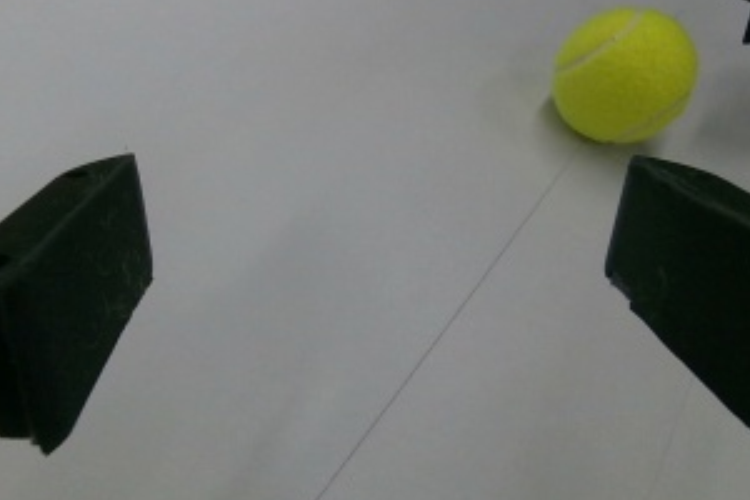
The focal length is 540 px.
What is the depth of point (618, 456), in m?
0.20
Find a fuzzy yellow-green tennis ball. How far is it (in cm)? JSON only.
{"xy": [626, 61], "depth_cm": 25.1}
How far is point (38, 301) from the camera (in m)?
0.07
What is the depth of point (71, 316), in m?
0.07
